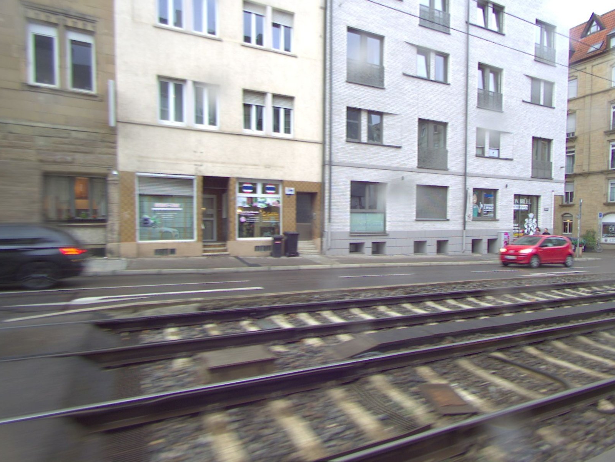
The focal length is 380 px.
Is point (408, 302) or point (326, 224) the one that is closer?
point (408, 302)

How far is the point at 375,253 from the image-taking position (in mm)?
18668

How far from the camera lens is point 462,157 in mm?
21122

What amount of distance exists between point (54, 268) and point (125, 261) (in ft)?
12.6

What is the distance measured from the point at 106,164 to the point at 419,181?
1452 cm

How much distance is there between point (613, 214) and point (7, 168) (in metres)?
45.1

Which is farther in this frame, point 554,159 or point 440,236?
point 554,159

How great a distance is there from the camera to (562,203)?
129ft

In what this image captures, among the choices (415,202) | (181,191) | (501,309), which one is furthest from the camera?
(415,202)

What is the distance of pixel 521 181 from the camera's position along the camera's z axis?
23.4m

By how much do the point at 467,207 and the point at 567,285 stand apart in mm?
10991

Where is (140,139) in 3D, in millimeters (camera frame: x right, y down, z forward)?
(-6202, -3249, 14430)

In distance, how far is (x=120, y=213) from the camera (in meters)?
14.2

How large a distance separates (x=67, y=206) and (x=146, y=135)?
218 inches

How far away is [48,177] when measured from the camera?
13.4 meters

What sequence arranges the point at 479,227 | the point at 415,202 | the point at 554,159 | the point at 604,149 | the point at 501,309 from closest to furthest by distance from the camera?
1. the point at 501,309
2. the point at 415,202
3. the point at 479,227
4. the point at 554,159
5. the point at 604,149

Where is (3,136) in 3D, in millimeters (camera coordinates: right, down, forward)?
(-9806, -2940, 12738)

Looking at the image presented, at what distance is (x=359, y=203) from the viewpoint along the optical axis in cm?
2220

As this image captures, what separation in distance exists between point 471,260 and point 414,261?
359 centimetres

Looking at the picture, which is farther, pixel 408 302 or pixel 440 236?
pixel 440 236

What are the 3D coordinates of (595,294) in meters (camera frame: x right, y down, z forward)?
(7.02, 1.48, 8.89)

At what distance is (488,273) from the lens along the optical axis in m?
12.5

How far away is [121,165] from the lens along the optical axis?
559 inches
